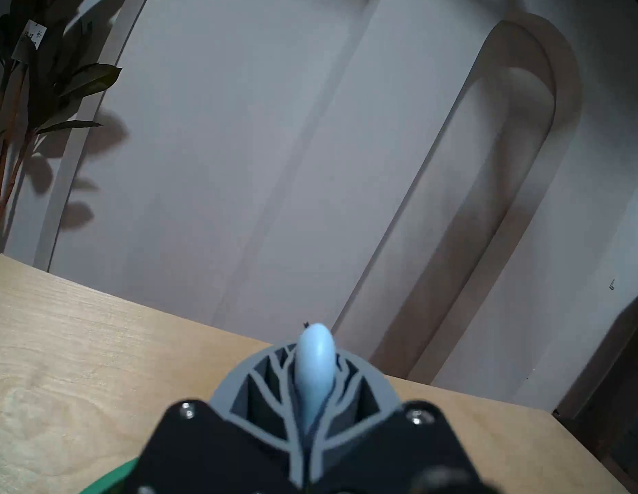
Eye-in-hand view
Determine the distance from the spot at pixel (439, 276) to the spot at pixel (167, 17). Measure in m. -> 1.86
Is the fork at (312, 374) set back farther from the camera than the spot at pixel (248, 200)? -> no
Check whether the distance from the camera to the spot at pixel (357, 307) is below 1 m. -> no
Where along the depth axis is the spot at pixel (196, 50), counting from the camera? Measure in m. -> 1.23
